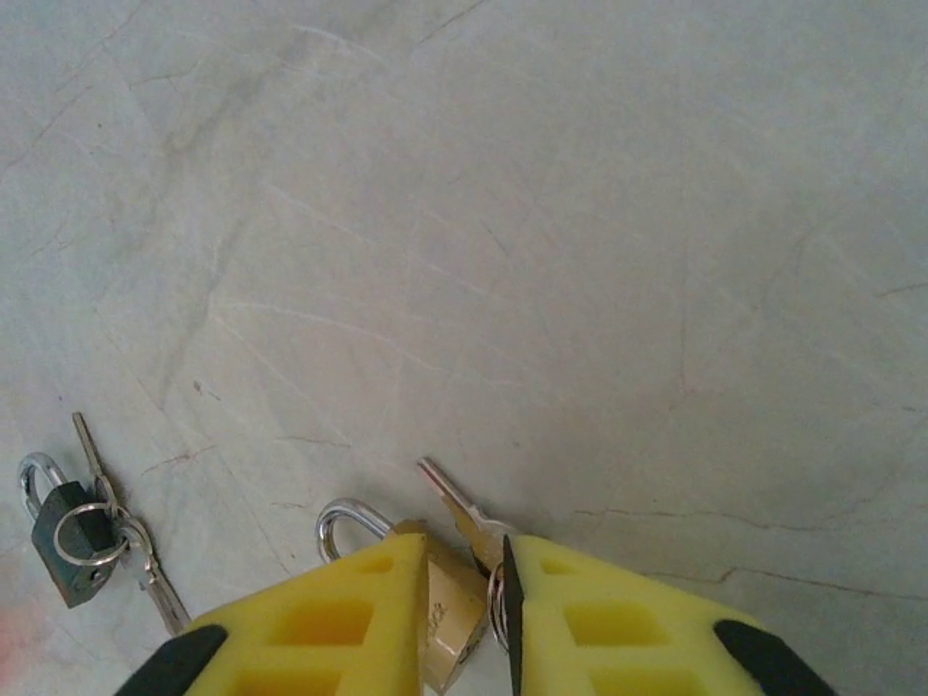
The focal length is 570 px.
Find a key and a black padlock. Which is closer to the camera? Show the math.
Key: pixel (485, 532), depth ≈ 10.9 cm
Black padlock: pixel (84, 540), depth ≈ 17.6 cm
Comparison: 10.9 < 17.6
Closer to the camera: key
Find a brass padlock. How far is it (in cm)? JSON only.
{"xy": [456, 583], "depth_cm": 10.5}
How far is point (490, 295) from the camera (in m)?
0.10
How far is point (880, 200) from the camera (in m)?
0.07
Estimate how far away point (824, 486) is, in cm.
8.0
